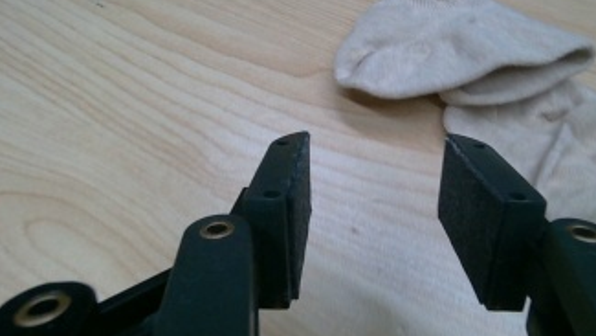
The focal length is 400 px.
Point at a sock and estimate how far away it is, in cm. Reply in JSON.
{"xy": [437, 41], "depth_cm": 18.1}
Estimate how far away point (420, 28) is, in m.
0.185
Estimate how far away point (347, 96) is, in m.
0.190
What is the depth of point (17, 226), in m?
0.146
